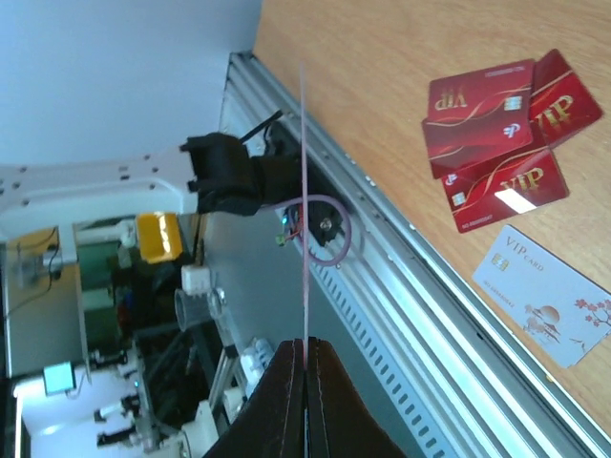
Input: I'd like the distance from the camera to the spot at (73, 421). No need to be exact.
Output: about 321 centimeters
Input: how far the spot at (73, 421) from the spot at (592, 253)
No need to be exact.
Output: about 404 centimeters
Input: Estimate how far from the lens the spot at (212, 69) is. No need to be exact.
Output: about 67 centimeters
Input: Guess how far the spot at (232, 81) is from the lens. No need to be exact.
Output: about 67 centimeters
Input: How far are the spot at (212, 69) and the spot at (161, 325) from each other? No need to be exact.
Output: about 336 centimeters
Input: From the camera, how far is the spot at (518, 377)? No need to be exact.
Output: about 28 centimeters
Input: In terms of depth, which comes first from the camera: the spot at (152, 123) or the spot at (161, 325)?
Output: the spot at (152, 123)
Input: Could you check if the spot at (592, 253) is closer to the camera than 10 centimeters? Answer yes or no.
Output: no
